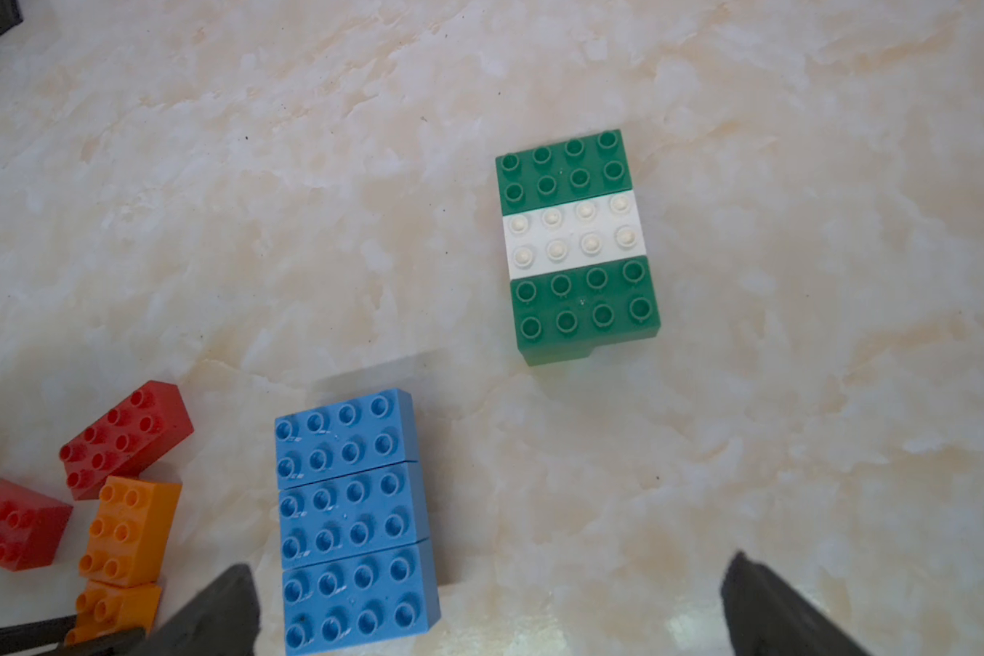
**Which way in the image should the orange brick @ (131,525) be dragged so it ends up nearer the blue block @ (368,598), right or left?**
right

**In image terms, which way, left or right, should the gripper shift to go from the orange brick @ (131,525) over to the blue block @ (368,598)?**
right

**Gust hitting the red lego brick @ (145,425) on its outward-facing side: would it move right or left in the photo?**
right

